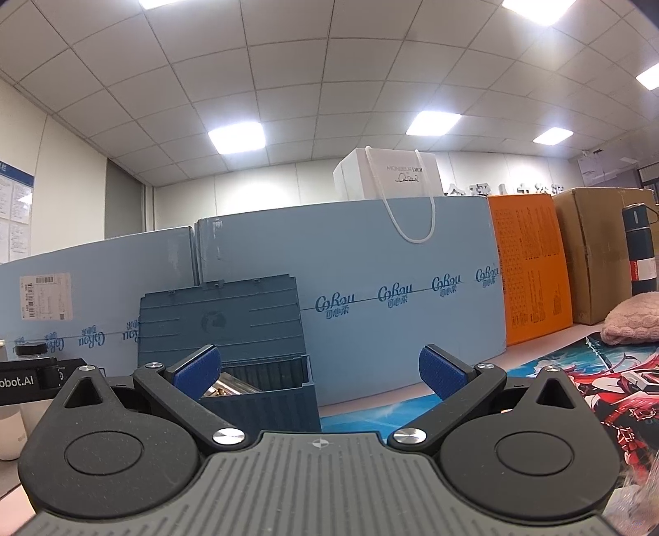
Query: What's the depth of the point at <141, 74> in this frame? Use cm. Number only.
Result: 171.1
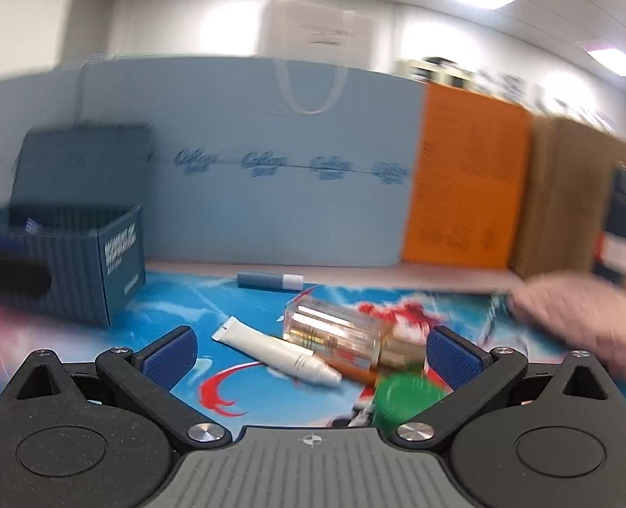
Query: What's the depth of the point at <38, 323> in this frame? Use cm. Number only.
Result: 25.6
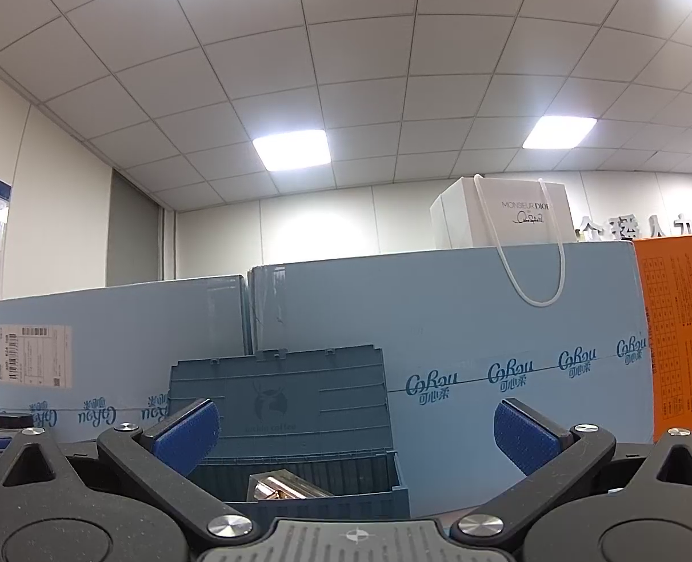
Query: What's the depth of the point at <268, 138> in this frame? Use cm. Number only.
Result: 322.2
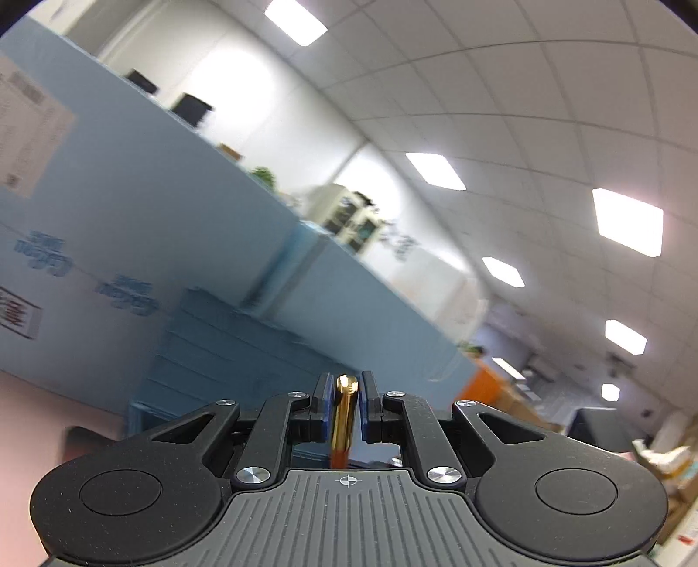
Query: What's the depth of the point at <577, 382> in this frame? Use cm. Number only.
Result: 527.7
